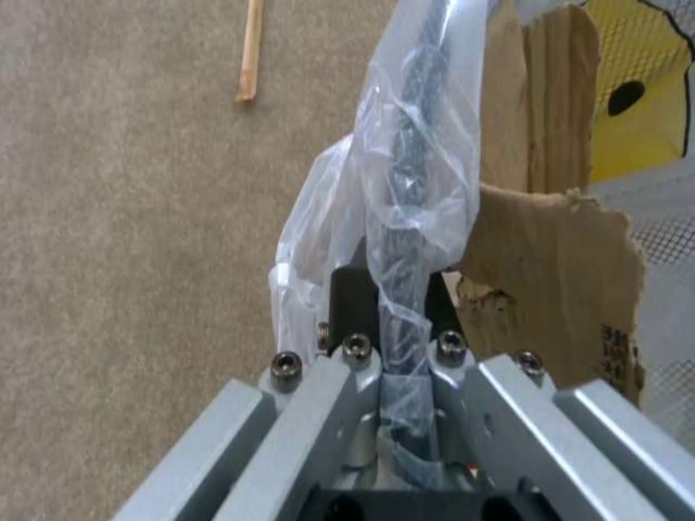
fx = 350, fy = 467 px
What is the distance between the camera and point (55,320) (cm)? Leave out the unit.

34.1

I need to know which is nearer the camera, point (79,362) or point (299,75).

point (79,362)

Less than 30 centimeters between the lens and point (664,168)? (yes/no)

yes

How far is point (79,362) to point (55,320) (cm)? Leave out the unit.

4.3

Point (207,24) and point (310,421): which of them is farther from the lens?

point (207,24)

point (122,24) further than 30 centimeters from cam
(yes/no)

yes

